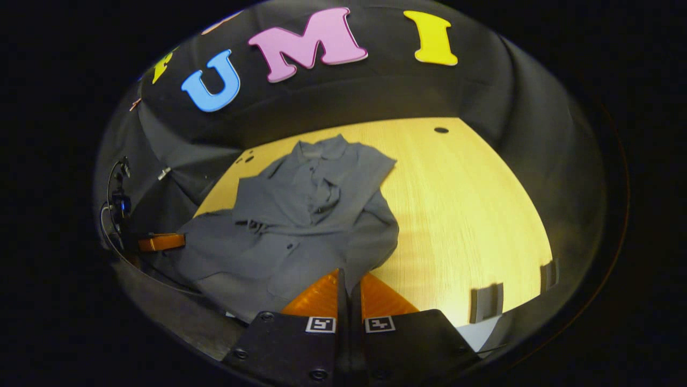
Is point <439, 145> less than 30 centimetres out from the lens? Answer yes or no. no
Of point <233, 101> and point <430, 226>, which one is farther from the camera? point <233, 101>
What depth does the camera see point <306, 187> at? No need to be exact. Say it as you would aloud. forty-five centimetres
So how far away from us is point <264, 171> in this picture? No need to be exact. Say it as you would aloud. fifty-eight centimetres
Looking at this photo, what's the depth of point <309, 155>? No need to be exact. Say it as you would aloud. fifty-eight centimetres
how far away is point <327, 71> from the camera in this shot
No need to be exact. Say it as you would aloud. forty-one centimetres
